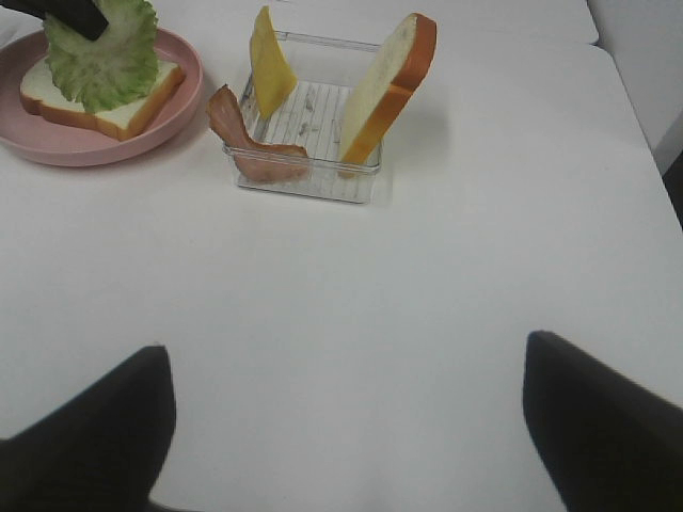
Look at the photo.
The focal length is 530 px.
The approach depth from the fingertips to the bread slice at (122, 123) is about 389 mm.
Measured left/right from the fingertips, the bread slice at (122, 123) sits 189 mm to the left.
